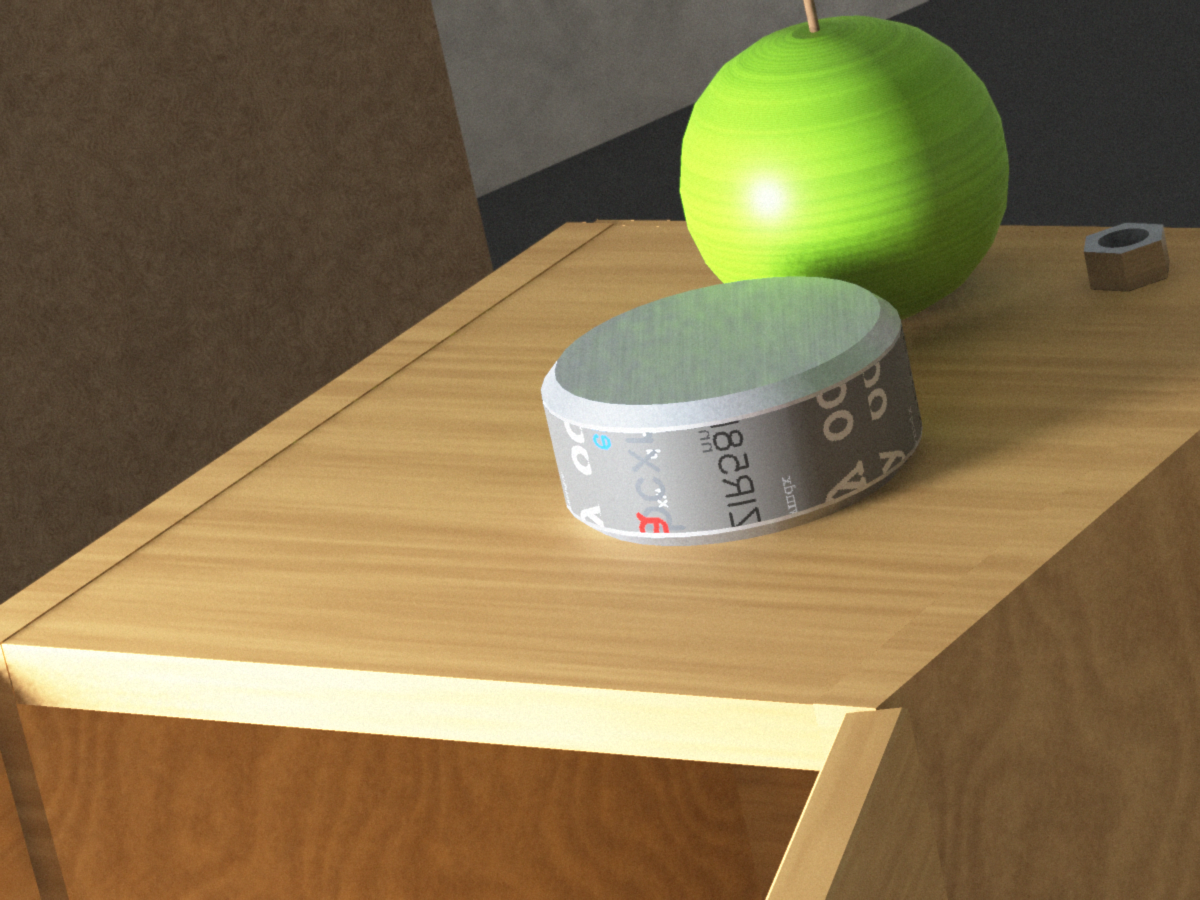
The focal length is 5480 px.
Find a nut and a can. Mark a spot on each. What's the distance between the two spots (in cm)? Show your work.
Nut: at (1126, 257), depth ≈ 134.0 cm
Can: at (732, 411), depth ≈ 123.0 cm
Difference across the image ≈ 10.6 cm
Depth difference = 134.0 - 123.0 = 11.0 cm
Straight-line distance = √(difference across the image² + depth difference²) = √(10.6² + 11.0²) = 15.3 cm
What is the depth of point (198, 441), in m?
3.98
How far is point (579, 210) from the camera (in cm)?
561.0
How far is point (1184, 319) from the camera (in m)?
1.32
